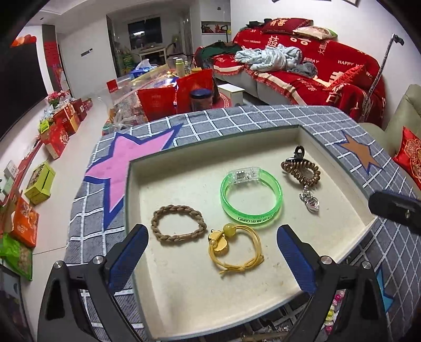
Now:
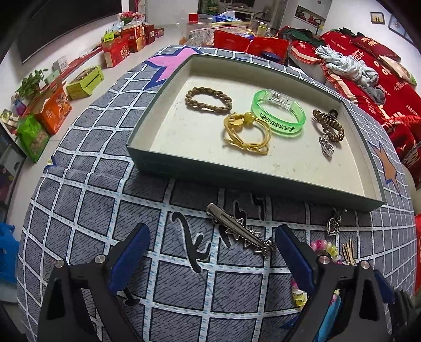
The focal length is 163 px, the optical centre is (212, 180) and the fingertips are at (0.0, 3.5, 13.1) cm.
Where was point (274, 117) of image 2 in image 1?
[254, 216]
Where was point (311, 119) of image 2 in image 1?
[281, 174]
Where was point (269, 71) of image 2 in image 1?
[219, 141]
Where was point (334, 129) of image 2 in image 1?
[307, 169]
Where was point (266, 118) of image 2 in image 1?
[246, 220]
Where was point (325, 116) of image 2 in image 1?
[294, 161]
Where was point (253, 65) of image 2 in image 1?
[199, 143]
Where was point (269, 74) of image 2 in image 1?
[220, 143]
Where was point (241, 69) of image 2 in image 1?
[188, 154]
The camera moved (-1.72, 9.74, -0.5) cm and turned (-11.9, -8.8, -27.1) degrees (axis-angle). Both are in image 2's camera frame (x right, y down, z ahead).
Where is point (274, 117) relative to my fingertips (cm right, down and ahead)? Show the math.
In image 1: (254, 216)
Lens distortion: too large to triangulate
Depth by eye ≈ 16.6 cm
Right of the camera ≈ 7.1 cm
Down from the camera ≈ -7.1 cm
From the fingertips = (right, down, depth) - fingertips = (7.1, -7.1, 16.6) - (0.0, 3.5, 13.1) = (7.1, -10.6, 3.5) cm
Would the fingertips close on that exact spot? no
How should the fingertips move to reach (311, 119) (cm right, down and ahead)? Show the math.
In image 1: (281, 174)
Lens distortion: too large to triangulate
Depth by eye ≈ 20.2 cm
Right of the camera ≈ 15.0 cm
Down from the camera ≈ -9.2 cm
From the fingertips = (right, down, depth) - fingertips = (15.0, -9.2, 20.2) - (0.0, 3.5, 13.1) = (15.0, -12.7, 7.1) cm
Would the fingertips close on that exact spot? no
